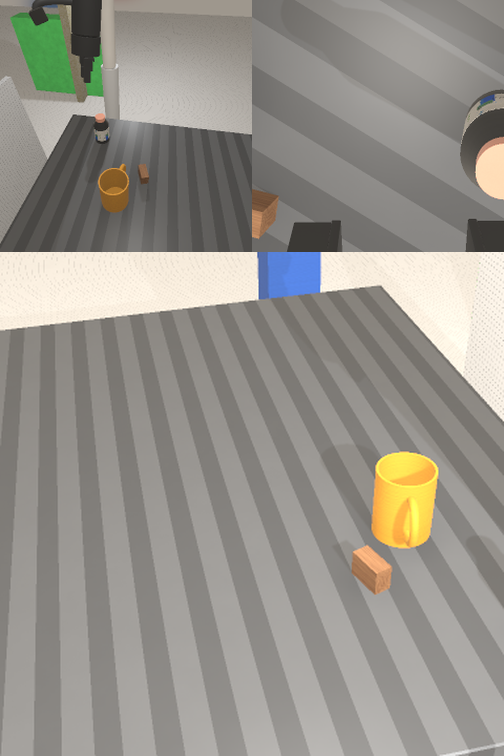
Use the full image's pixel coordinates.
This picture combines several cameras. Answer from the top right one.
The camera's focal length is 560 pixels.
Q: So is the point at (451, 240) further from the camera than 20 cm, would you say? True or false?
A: true
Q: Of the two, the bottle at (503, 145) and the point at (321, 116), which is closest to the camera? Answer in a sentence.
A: Of the two, the bottle at (503, 145) and the point at (321, 116), the one nearest the camera is the bottle at (503, 145).
